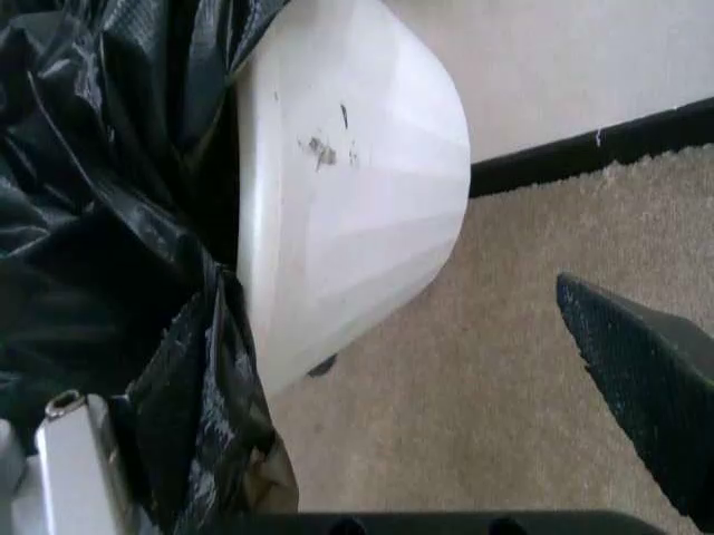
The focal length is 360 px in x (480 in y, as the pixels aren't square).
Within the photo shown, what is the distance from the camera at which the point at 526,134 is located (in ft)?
1.68

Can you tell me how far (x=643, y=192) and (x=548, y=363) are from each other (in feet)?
0.70

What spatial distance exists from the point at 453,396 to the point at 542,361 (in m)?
0.12

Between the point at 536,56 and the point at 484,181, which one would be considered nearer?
the point at 536,56

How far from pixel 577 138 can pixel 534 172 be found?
0.06 metres

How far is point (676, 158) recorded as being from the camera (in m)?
0.46

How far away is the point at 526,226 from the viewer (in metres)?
0.54

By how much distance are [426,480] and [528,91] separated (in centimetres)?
39.4

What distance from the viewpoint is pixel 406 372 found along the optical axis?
0.54 meters

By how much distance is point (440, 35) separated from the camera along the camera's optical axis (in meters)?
0.44

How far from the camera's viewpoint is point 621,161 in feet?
1.61

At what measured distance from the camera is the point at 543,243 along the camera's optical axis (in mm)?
510

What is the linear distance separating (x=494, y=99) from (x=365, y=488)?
430mm

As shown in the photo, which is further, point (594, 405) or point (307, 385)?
point (307, 385)

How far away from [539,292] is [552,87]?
0.649ft

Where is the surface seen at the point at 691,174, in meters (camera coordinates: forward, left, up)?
(0.446, -0.417, 0.087)

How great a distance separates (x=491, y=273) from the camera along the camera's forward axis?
1.753 feet

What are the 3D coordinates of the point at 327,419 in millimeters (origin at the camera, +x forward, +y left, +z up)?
(573, 42, -178)

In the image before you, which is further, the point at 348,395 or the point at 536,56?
the point at 348,395

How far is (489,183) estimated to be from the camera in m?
0.58

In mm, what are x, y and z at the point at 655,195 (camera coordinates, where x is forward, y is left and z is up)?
(458, -383, 70)
